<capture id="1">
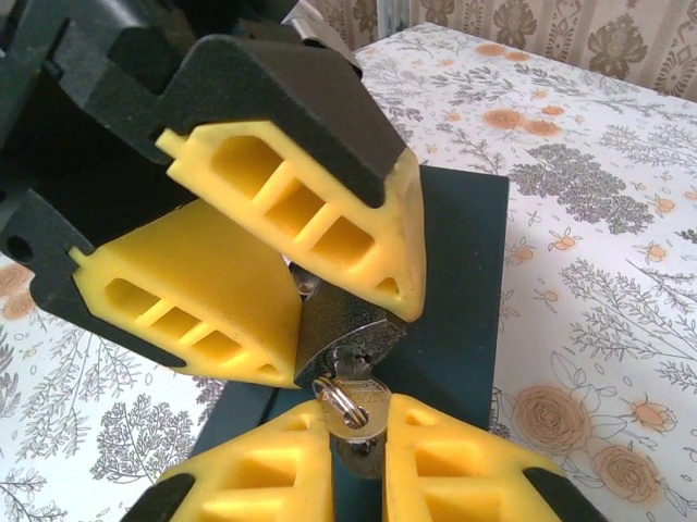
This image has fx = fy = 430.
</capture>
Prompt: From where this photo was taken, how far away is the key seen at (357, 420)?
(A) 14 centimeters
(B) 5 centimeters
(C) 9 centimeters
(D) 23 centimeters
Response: C

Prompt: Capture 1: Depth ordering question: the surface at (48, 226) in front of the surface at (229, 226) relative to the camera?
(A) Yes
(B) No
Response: A

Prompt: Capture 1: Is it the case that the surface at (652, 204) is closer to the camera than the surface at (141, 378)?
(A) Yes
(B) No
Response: B

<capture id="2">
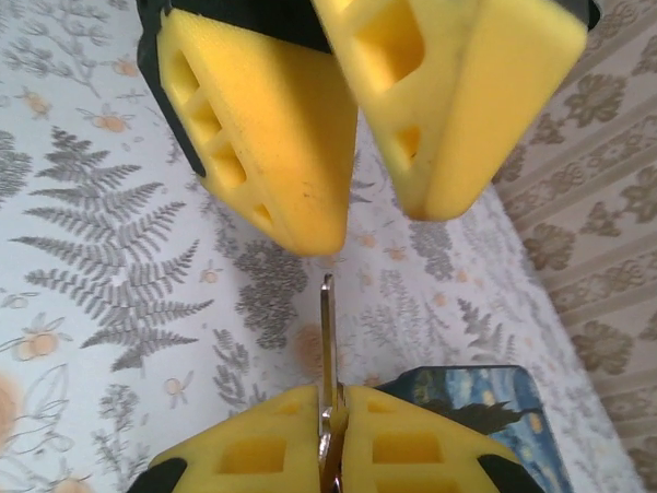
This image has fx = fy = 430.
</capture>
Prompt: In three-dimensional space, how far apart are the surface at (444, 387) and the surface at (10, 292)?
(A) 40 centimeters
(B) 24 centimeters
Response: B

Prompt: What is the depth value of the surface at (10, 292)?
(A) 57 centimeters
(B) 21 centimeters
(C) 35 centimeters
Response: B

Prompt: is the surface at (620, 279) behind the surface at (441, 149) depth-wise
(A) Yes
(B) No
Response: A

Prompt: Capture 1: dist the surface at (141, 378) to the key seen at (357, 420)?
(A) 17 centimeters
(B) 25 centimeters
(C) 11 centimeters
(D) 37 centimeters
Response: B

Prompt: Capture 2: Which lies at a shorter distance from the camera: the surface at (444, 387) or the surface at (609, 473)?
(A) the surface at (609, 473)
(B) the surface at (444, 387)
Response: B

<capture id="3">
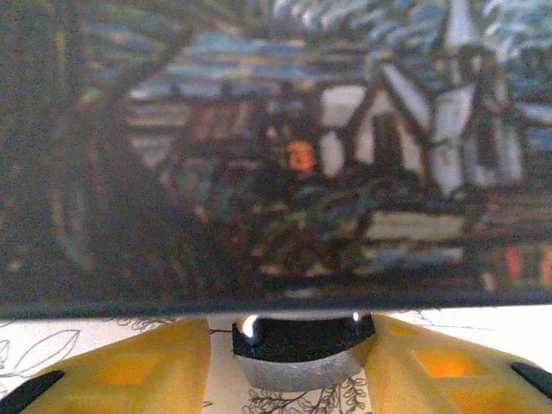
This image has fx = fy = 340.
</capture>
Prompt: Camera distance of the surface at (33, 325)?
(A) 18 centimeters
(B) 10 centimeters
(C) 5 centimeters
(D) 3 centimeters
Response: B

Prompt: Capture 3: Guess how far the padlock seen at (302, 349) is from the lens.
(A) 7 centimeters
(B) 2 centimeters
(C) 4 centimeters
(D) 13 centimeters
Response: A

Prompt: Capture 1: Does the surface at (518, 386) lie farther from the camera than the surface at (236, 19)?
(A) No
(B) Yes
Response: B

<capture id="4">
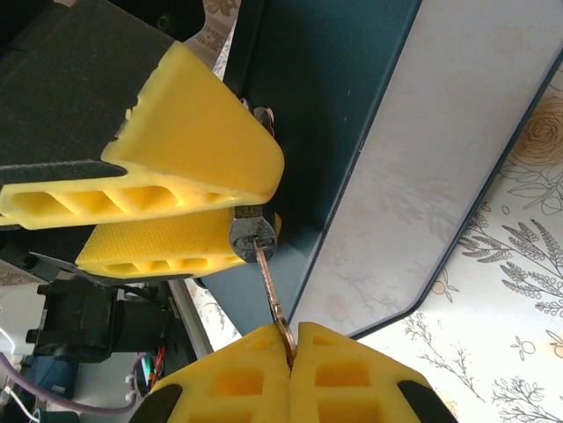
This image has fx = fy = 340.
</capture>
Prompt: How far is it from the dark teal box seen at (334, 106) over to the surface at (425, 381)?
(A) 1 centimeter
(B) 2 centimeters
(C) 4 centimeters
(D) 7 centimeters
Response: D

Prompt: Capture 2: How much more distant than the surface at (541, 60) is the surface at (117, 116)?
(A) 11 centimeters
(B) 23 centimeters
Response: B

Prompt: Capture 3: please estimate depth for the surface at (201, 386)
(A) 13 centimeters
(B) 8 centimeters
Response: B

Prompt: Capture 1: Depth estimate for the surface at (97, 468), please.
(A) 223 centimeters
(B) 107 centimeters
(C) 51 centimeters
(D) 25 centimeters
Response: D

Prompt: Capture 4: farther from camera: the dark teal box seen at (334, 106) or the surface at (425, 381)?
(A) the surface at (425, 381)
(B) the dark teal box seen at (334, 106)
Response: B

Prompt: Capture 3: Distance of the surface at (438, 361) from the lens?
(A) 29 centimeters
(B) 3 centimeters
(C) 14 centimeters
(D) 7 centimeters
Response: D

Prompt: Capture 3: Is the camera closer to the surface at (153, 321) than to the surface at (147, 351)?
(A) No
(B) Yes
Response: A

